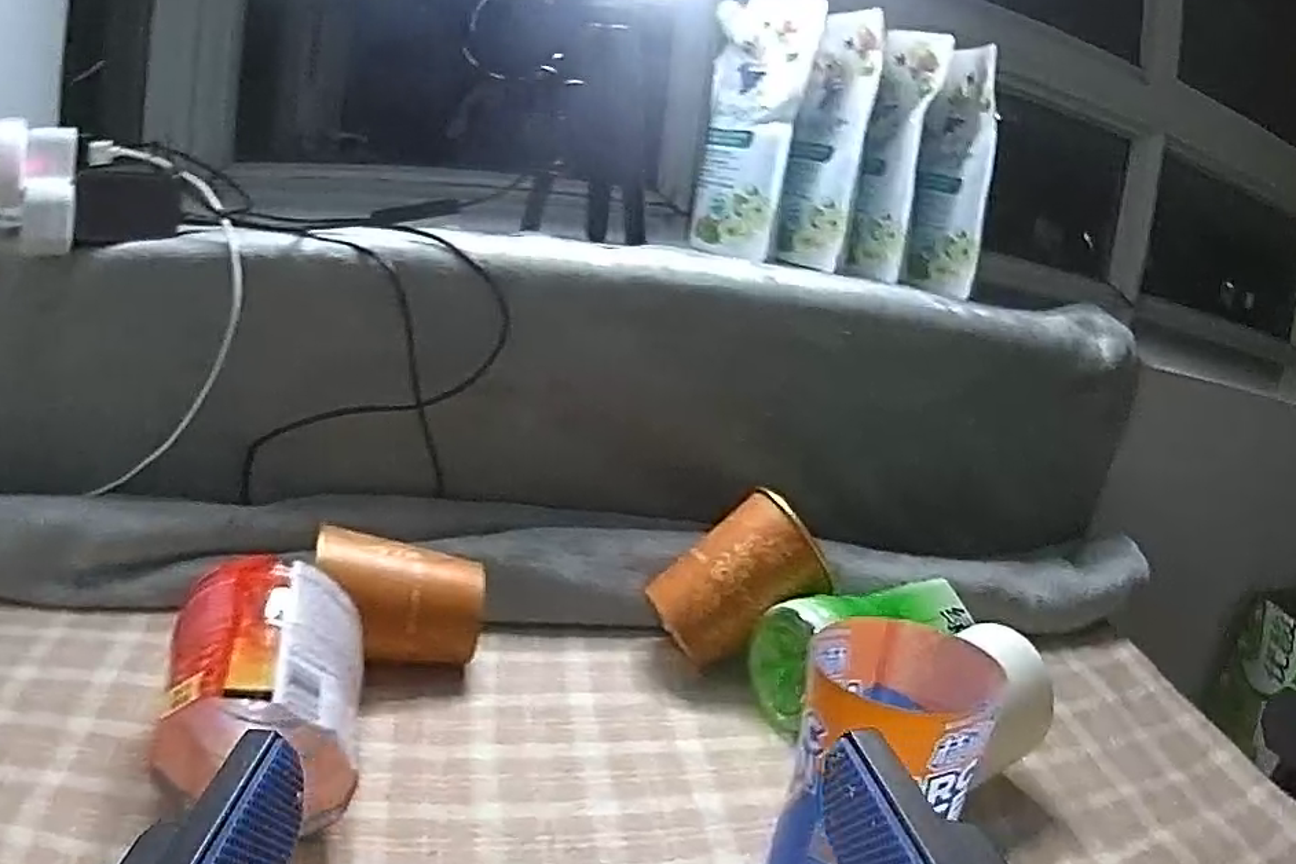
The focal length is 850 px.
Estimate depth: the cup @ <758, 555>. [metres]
0.418
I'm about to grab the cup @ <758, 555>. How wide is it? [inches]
2.0
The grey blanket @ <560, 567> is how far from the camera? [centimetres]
46.0
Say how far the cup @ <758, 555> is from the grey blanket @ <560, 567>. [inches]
4.3
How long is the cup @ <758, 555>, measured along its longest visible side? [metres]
0.087
